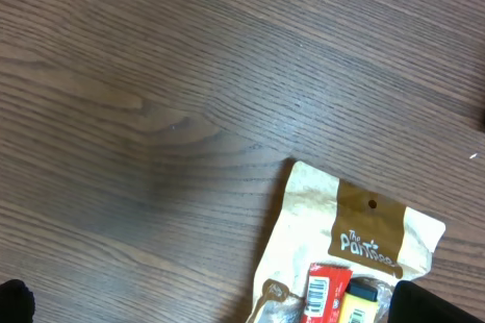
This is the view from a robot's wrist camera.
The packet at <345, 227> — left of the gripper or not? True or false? false
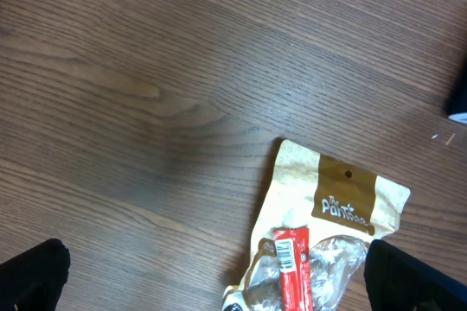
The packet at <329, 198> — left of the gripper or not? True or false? false
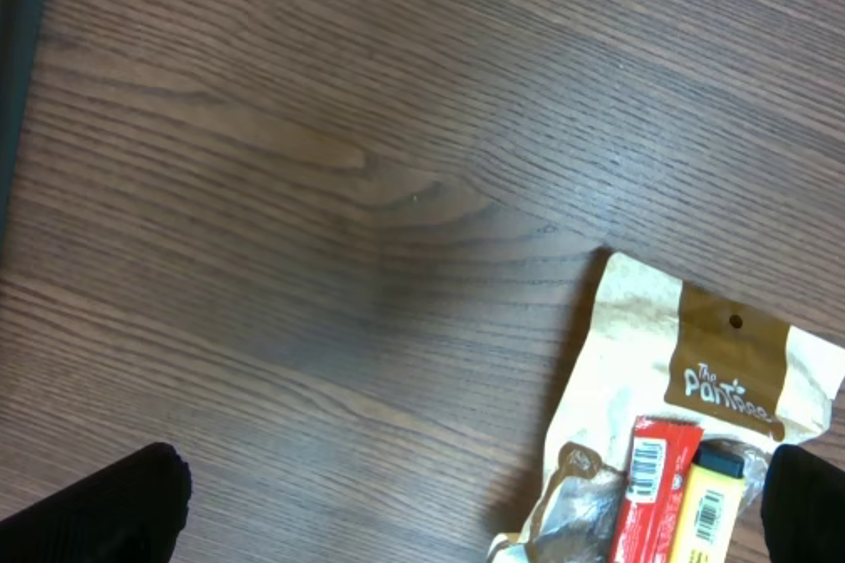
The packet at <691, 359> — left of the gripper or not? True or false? false
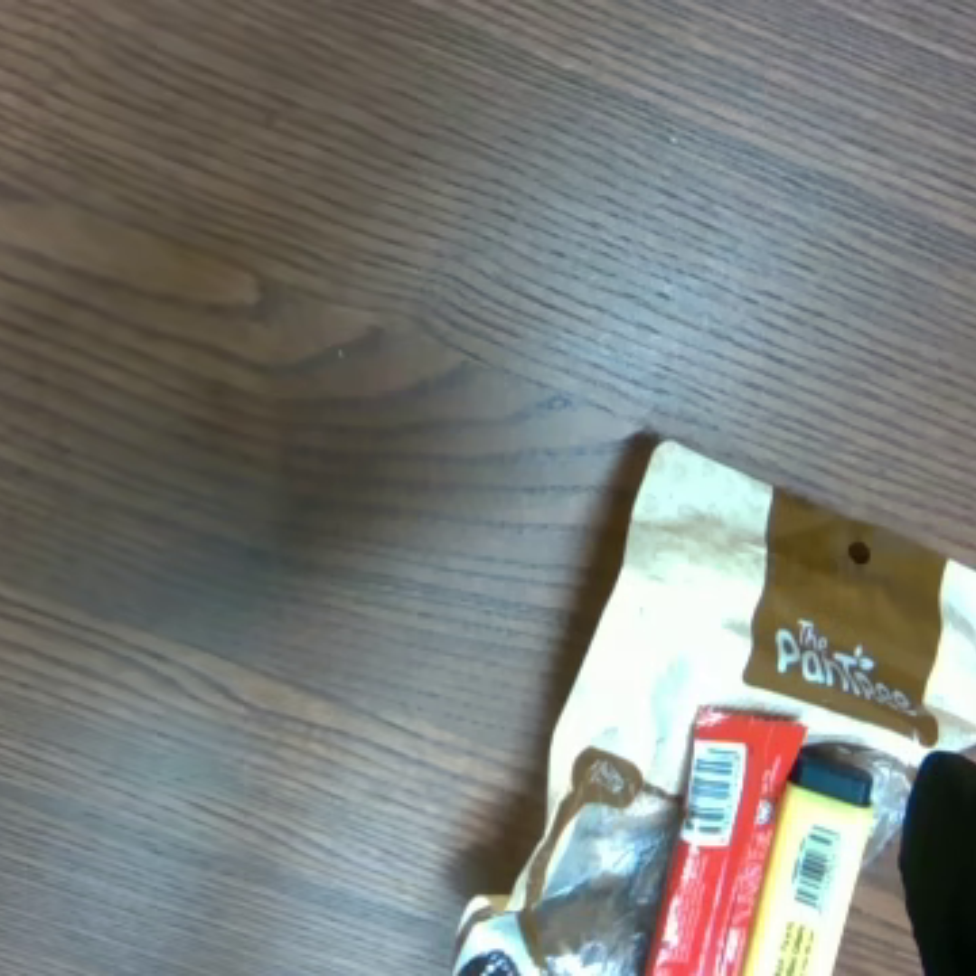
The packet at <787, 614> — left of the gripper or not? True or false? false
